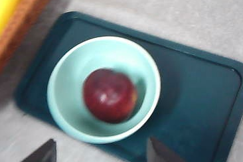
Operator: my fingertips and the plum at [110, 95]: how far apart (millimeters)? Digits only.
Robot: 190
Operator: How far are the pincers' tips from the pale green bowl at [64, 100] (millimeters)? Digits only.
Robot: 223
Operator: The dark rectangular tray at [201, 111] closer than 100 millimeters to the fingertips? True or false?
Robot: False
